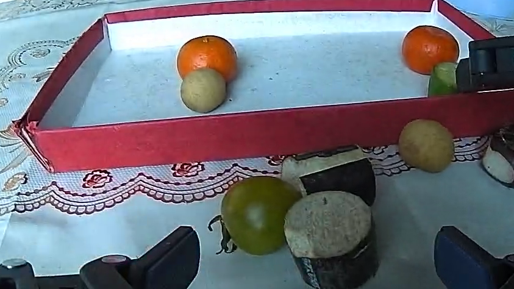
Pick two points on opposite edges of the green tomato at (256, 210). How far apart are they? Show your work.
True size ≈ 3.3 cm
Edge pixels: (243, 250), (268, 177)
Apparent size = √((268 − 243)² + (250 − 177)²) = 77 px
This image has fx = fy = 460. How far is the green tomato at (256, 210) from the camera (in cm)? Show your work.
Distance from the camera = focal length × true size ÷ apparent size = 460 × 3.3 ÷ 77 = 19.7 cm
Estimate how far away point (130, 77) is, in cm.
33.6
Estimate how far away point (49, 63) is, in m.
0.37
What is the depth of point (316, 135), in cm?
25.0
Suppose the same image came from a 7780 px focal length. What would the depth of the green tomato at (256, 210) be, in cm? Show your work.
Distance from the camera = focal length × true size ÷ apparent size = 7780 × 3.3 ÷ 77 = 333.4 cm
